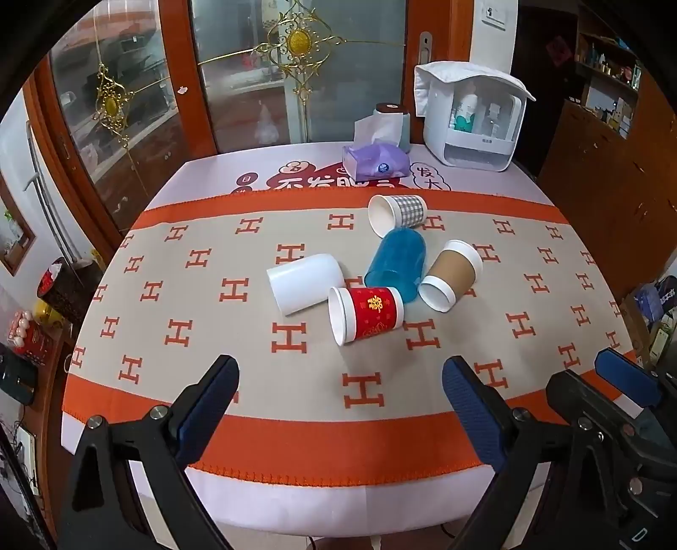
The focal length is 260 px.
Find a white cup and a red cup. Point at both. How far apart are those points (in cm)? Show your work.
White cup: at (301, 283), depth ≈ 32.2 cm
Red cup: at (358, 312), depth ≈ 28.4 cm
Offset across the image ≈ 7.5 cm
Depth offset = 32.2 - 28.4 = 3.8 cm
Total distance = √(offset across the image² + depth offset²) = √(7.5² + 3.8²) = 8.4 cm
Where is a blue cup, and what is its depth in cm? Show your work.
Location: (396, 266)
Edge pixels: (376, 252), (422, 272)
Size in pixels = √((422 - 376)² + (272 - 252)²) = 50 px
True size ≈ 6.7 cm
Depth = focal length × true size / size in pixels = 260 × 6.7 / 50 = 34.8 cm
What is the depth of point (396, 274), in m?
0.317
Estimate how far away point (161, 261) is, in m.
0.424
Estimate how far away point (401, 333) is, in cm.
33.4
